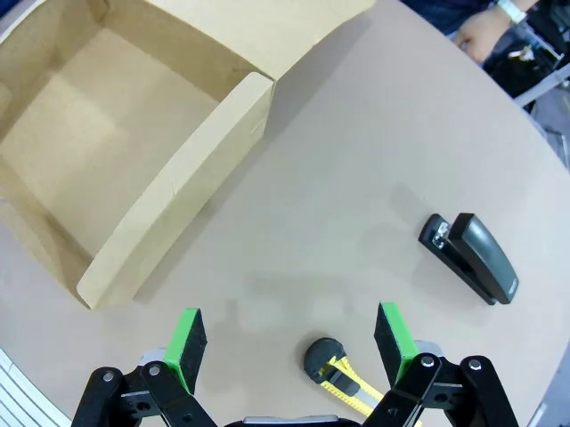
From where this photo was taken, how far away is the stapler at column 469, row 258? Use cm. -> 24.9
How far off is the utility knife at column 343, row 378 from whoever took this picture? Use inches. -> 9.5
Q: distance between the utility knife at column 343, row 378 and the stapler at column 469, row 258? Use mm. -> 148
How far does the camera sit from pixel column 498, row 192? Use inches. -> 12.2
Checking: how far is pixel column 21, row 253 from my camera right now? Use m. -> 0.226
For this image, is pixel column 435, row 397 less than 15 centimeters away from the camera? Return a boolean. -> true
